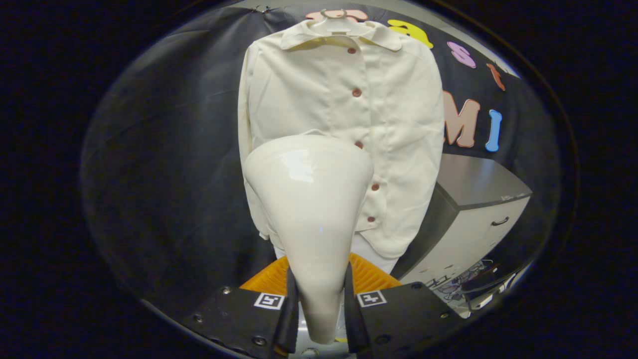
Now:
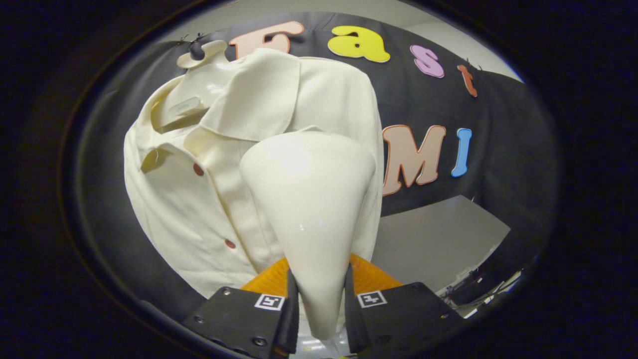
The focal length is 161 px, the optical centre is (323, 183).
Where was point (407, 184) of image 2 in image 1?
[450, 141]
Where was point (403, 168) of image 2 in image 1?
[447, 126]
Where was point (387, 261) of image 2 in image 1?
[445, 175]
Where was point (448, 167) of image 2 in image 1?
[483, 139]
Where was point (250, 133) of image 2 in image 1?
[385, 43]
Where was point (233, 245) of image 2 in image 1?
[358, 93]
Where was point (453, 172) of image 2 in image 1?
[487, 146]
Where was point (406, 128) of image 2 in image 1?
[450, 95]
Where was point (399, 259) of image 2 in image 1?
[453, 176]
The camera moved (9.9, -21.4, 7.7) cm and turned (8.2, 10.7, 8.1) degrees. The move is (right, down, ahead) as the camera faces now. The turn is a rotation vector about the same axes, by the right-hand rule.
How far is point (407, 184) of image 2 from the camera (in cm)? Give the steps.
In image 1: (450, 141)
Lens distortion: too large to triangulate
Depth ~ 60.7 cm
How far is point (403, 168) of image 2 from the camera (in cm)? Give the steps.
In image 1: (447, 126)
Lens distortion: too large to triangulate
Depth ~ 57.3 cm
